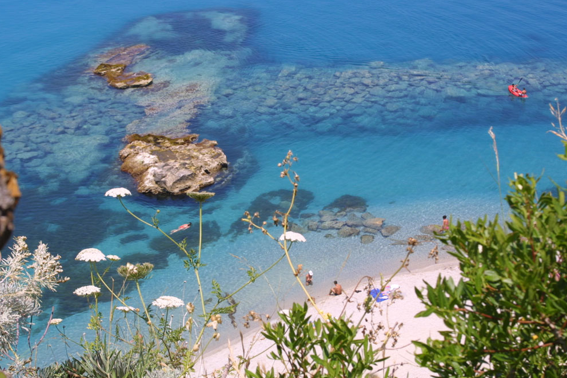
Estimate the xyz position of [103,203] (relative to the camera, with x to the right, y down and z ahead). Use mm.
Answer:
(-4221, 349, 12307)

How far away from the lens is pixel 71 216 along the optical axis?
1175cm

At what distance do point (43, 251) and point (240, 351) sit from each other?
3947 millimetres

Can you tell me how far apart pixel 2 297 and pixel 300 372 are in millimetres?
2950

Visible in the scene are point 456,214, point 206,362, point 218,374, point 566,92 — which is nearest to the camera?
point 218,374

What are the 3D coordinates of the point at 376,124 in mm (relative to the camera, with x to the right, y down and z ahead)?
(2766, -1912, 15805)

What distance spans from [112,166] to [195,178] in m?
2.51

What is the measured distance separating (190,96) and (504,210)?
10291 millimetres

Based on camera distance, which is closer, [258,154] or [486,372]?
[486,372]

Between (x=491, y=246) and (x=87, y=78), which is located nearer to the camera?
(x=491, y=246)

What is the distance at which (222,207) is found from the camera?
40.0 ft

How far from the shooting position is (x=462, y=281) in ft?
7.81

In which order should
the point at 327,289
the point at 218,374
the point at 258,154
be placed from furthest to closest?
the point at 258,154 → the point at 327,289 → the point at 218,374

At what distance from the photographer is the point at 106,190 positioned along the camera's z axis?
40.6 feet

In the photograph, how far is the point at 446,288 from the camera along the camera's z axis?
2376 mm

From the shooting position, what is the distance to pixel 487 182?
13.3 m

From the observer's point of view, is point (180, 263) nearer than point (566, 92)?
Yes

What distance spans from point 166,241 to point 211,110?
6278mm

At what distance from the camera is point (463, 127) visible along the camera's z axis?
1576 cm

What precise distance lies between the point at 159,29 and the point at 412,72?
10929 mm

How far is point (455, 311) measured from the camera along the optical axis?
2.31 meters

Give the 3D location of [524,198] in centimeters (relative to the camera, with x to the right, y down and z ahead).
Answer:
(112, 5, 249)

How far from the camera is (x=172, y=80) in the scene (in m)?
18.3
